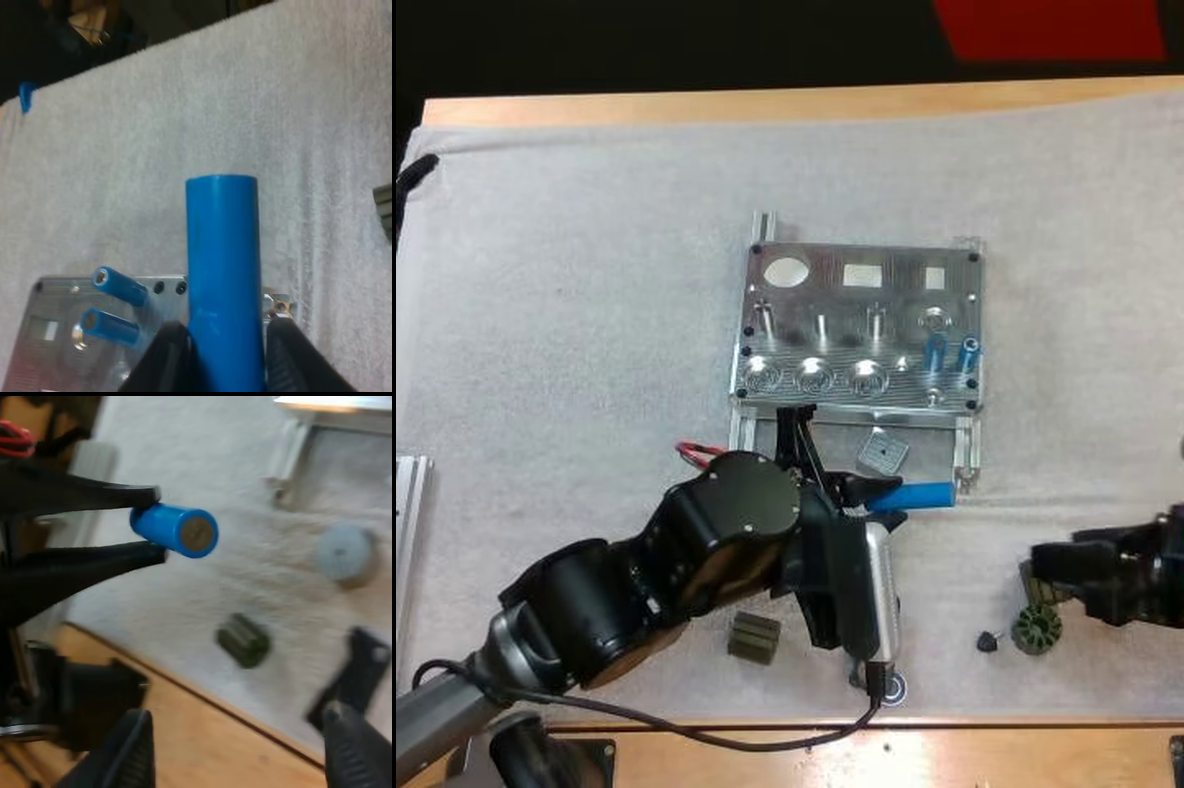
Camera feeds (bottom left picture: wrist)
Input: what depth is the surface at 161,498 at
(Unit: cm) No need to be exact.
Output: 64 cm
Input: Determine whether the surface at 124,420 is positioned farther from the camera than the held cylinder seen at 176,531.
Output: yes
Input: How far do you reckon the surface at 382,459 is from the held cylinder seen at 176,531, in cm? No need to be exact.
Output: 32 cm
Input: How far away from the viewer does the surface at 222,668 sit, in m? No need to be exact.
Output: 0.51 m
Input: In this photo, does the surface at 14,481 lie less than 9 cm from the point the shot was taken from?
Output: no
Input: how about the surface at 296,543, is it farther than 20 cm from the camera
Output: yes
